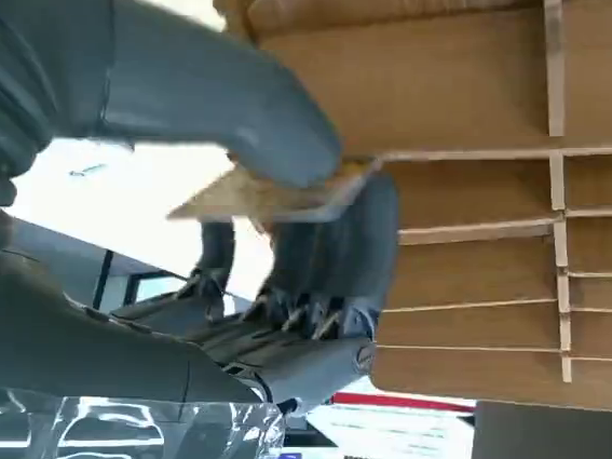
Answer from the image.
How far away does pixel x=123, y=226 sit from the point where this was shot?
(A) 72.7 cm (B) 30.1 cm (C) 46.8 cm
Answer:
C
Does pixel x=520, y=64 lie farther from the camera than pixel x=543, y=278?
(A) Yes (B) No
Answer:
B
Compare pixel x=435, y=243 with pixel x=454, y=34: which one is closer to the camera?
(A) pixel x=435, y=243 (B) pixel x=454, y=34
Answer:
B
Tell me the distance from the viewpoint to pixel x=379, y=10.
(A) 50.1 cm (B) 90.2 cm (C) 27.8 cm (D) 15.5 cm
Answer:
D
